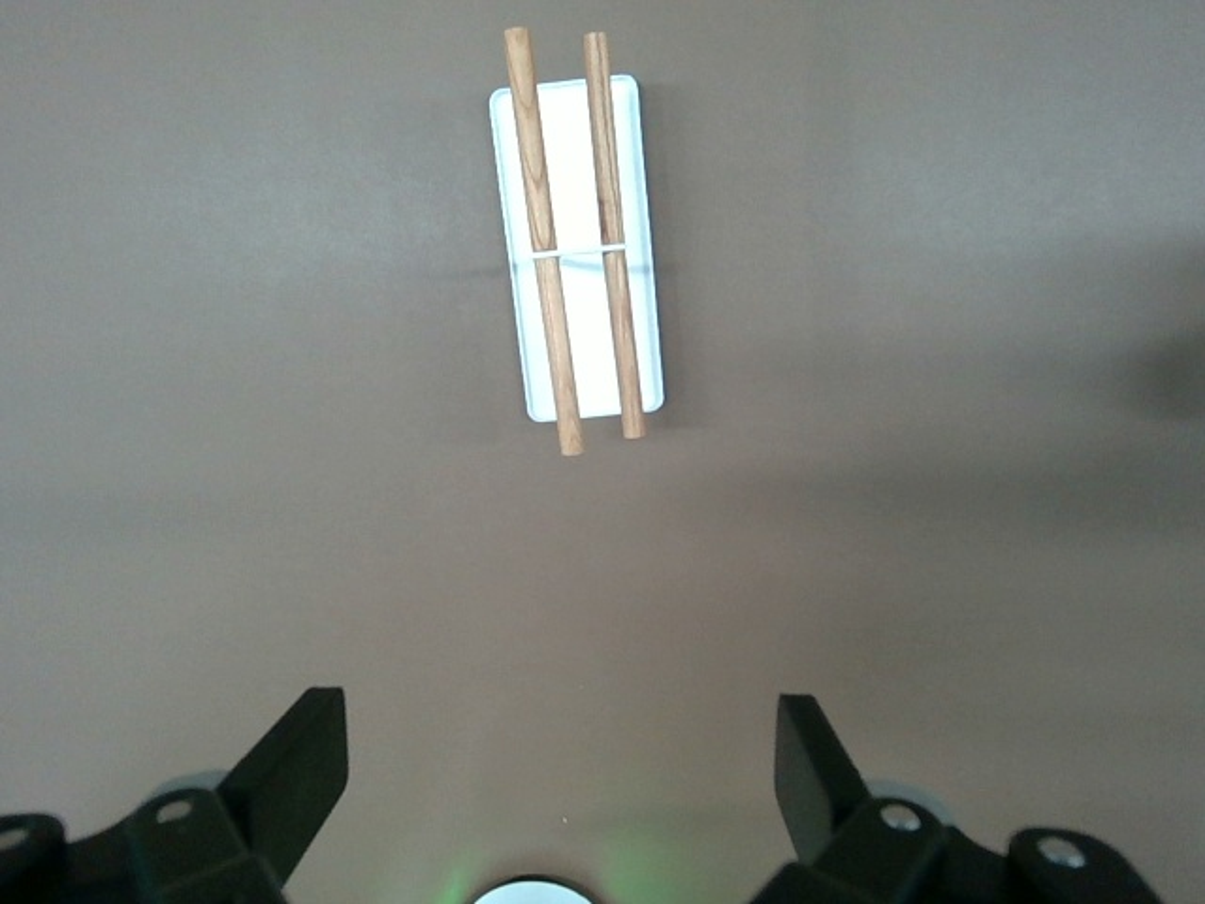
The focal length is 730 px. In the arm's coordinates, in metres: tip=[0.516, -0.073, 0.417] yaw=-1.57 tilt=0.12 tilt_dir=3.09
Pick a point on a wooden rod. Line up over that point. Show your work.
Wooden rod: pixel (520, 66)
Where the gripper would land: (597, 430)
Offset right in the picture ≈ -0.034 m
Offset up in the picture ≈ 0.225 m
Picture right, in the arm's axes = (cos(yaw), sin(yaw)) = (cos(-1.57), sin(-1.57)) = (0.001, -1.000)
Picture up, in the arm's axes = (-sin(yaw), cos(yaw)) = (1.000, 0.001)
Move = offset right × picture right + offset up × picture up = -0.034 × (0.001, -1.000) + 0.225 × (1.000, 0.001) = (0.225, 0.034) m
New position = tip + move = (0.516, -0.073) + (0.225, 0.034) = (0.741, -0.039) m
Length of the move = √(0.225² + 0.034²) = 0.228 m
Lined up to begin with (within 0.02 m)? 0.228 ≥ 0.02, so no
